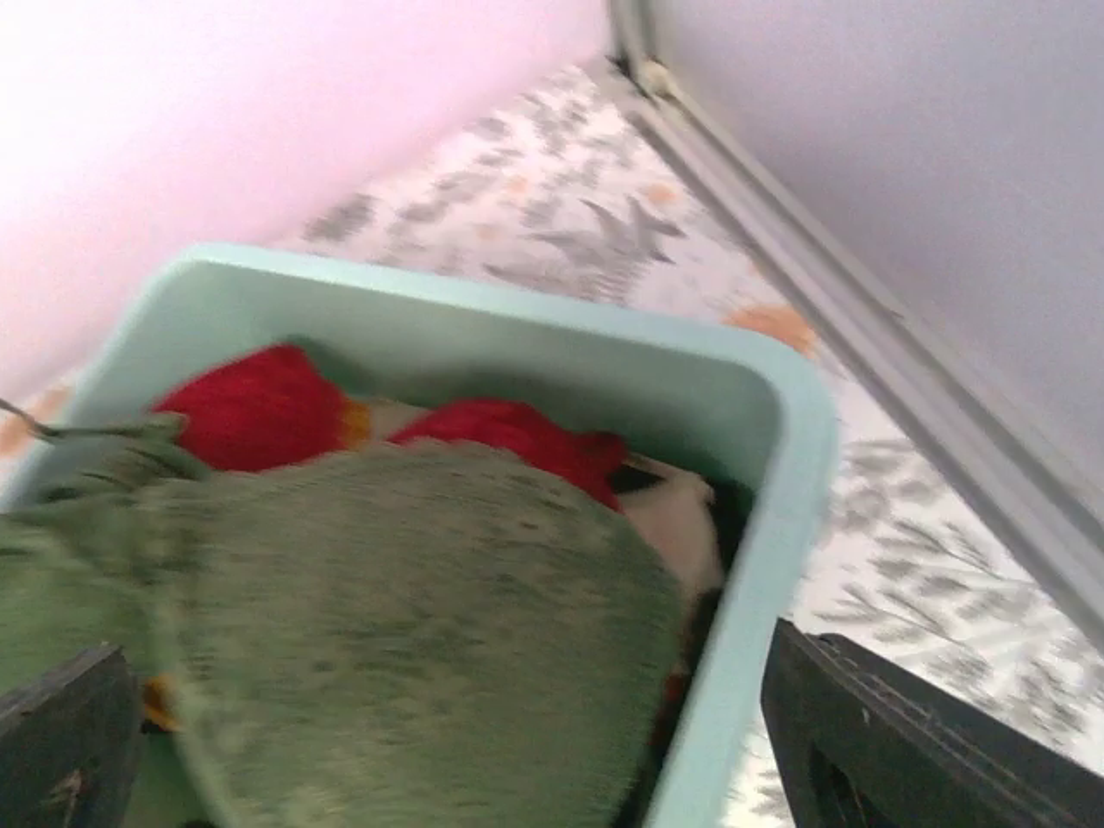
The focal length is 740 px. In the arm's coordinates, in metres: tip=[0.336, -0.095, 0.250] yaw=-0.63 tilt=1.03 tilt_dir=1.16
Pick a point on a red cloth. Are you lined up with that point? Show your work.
Red cloth: at (501, 423)
Where the gripper would land if lowered vertically: (623, 775)
Offset right in the image ≈ -0.027 m
Offset up in the image ≈ 0.104 m
Image right, in the arm's axes = (cos(yaw), sin(yaw)) = (cos(-0.63), sin(-0.63)) = (0.808, -0.589)
Image up, in the arm's axes = (-sin(yaw), cos(yaw)) = (0.589, 0.808)
Move = offset right * image right + offset up * image up = -0.027 * (0.808, -0.589) + 0.104 * (0.589, 0.808) = (0.039, 0.100) m
New position = tip + move = (0.336, -0.095) + (0.039, 0.100) = (0.375, 0.005) m
Length of the move = sqrt(0.039^2 + 0.100^2) = 0.107 m
Lined up (within 0.02 m)? 0.107 >= 0.02, so no
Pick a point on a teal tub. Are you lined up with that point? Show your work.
Teal tub: at (715, 401)
Where the gripper would land if lowered vertically: (623, 775)
Offset right in the image ≈ 0.038 m
Offset up in the image ≈ 0.103 m
Image right, in the arm's axes = (cos(yaw), sin(yaw)) = (cos(-0.63), sin(-0.63)) = (0.808, -0.589)
Image up, in the arm's axes = (-sin(yaw), cos(yaw)) = (0.589, 0.808)
Move = offset right * image right + offset up * image up = 0.038 * (0.808, -0.589) + 0.103 * (0.589, 0.808) = (0.091, 0.061) m
New position = tip + move = (0.336, -0.095) + (0.091, 0.061) = (0.427, -0.034) m
Length of the move = sqrt(0.091^2 + 0.061^2) = 0.110 m
Lined up (within 0.02 m)? 0.110 >= 0.02, so no
